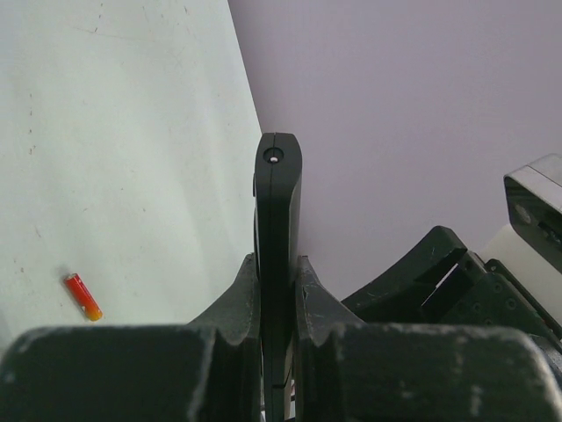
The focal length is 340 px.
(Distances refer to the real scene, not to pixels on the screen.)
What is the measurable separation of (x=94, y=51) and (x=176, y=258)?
22.9 centimetres

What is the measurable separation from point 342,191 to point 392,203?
11.1 cm

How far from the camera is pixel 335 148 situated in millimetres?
732

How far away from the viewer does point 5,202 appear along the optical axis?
24.0 cm

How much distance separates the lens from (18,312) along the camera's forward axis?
237 mm

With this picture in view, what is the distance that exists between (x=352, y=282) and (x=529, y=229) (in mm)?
650

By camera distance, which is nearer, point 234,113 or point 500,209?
point 234,113

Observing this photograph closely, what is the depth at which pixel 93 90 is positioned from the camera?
325 mm

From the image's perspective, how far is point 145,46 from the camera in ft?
1.334

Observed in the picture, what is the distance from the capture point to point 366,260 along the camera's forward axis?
0.781m

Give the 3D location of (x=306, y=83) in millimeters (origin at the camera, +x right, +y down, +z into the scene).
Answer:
(46, -270, 713)

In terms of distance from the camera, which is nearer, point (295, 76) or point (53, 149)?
point (53, 149)

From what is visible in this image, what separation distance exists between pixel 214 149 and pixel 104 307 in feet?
0.946

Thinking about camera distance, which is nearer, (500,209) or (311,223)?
(500,209)

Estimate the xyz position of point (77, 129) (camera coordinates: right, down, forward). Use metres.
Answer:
(-0.184, -0.075, 0.303)

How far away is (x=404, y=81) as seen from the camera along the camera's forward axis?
655 millimetres

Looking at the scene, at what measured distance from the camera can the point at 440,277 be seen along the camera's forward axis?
7.64 inches

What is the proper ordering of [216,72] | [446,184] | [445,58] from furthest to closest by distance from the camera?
[446,184] > [445,58] > [216,72]

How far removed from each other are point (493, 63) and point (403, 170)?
0.237m

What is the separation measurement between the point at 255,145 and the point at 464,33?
422mm

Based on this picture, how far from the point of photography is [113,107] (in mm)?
346

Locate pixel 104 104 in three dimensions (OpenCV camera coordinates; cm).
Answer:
(-17.7, -10.8, 33.6)

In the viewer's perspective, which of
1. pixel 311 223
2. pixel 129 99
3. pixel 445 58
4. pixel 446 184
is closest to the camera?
pixel 129 99
